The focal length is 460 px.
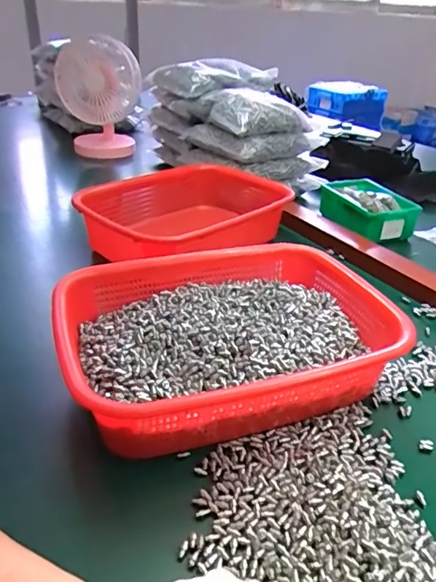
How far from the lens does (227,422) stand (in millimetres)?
344

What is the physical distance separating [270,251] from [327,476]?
25.1 centimetres

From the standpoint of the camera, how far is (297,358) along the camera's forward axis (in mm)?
396

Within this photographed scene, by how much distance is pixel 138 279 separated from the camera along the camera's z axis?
463 mm

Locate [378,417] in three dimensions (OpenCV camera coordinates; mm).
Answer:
(138, 109, 399)

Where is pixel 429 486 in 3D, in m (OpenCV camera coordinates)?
(0.155, 0.144, 0.341)

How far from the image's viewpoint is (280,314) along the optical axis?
0.456 meters

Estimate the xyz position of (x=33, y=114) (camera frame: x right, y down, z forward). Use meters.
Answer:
(-0.521, -0.498, 1.311)

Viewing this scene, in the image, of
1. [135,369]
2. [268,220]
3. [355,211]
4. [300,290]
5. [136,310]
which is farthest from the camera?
[355,211]

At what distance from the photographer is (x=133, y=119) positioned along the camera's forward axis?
3.997ft

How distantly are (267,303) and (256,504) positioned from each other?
0.687 feet

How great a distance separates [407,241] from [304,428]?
0.462 meters

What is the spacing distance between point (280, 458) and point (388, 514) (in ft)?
0.268

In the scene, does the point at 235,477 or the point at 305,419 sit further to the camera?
the point at 305,419

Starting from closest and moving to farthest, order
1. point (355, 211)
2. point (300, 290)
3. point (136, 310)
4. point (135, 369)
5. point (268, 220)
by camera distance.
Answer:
point (135, 369), point (136, 310), point (300, 290), point (268, 220), point (355, 211)

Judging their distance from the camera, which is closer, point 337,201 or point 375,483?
point 375,483

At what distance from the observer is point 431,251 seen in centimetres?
72.5

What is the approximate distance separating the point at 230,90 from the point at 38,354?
2.018ft

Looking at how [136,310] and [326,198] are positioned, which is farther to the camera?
[326,198]

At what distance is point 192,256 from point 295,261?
0.378 ft

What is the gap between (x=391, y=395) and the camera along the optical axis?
1.385 ft

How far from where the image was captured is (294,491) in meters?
0.325

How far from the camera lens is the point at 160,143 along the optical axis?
39.60 inches
